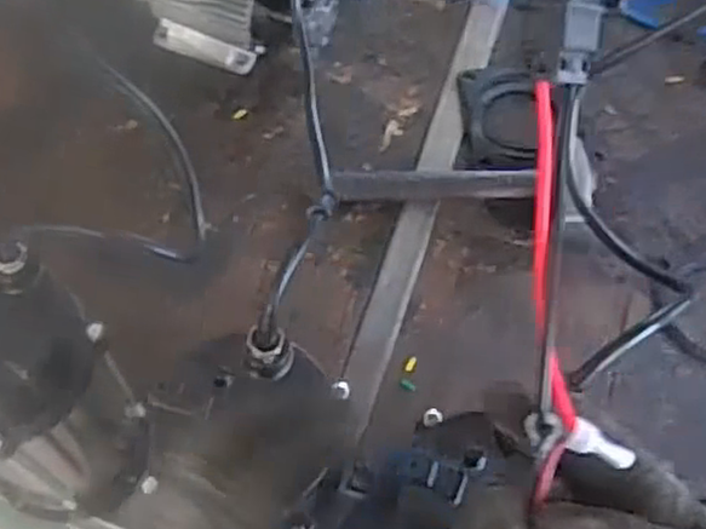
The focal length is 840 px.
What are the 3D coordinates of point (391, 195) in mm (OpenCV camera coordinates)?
(37, -70, 859)

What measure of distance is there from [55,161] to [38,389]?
40.8 centimetres

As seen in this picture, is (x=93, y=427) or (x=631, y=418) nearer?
(x=93, y=427)

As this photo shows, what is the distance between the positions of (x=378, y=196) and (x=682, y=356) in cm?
31.9

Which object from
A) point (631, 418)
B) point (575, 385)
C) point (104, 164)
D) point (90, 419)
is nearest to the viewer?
point (575, 385)

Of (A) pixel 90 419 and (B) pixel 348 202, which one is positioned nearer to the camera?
(A) pixel 90 419

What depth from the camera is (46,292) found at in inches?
20.93

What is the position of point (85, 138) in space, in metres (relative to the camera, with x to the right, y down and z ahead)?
(-0.289, -0.136, 0.881)

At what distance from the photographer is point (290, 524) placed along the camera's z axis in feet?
1.63

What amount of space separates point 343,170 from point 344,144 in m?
0.03

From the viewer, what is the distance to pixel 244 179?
2.836 feet

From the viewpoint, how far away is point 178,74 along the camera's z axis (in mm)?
912

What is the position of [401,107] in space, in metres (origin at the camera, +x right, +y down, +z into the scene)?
(0.050, -0.170, 0.919)

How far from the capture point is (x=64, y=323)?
1.773ft

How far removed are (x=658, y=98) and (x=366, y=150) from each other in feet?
1.04

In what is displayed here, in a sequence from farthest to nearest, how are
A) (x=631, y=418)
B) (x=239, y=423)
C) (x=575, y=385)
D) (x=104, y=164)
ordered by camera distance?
(x=104, y=164), (x=631, y=418), (x=575, y=385), (x=239, y=423)

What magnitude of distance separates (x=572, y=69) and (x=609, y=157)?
60.8cm

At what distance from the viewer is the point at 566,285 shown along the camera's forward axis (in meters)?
0.84

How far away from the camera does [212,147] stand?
876mm

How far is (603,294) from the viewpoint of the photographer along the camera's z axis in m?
0.82

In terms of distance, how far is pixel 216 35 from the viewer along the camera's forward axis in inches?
35.78

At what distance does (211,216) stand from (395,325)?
214mm

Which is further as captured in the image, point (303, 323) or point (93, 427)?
point (303, 323)
